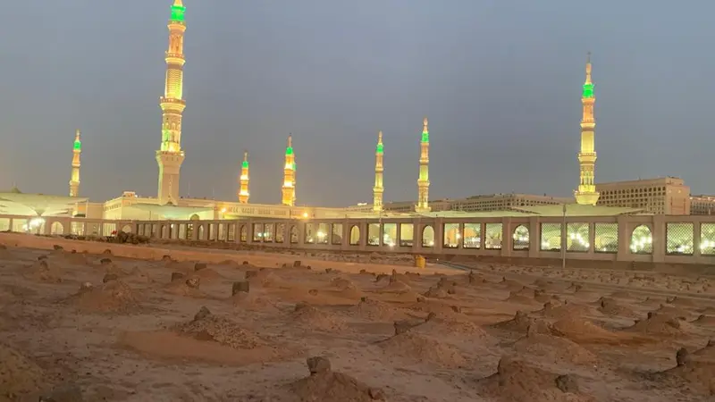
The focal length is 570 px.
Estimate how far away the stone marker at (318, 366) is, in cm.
591.8
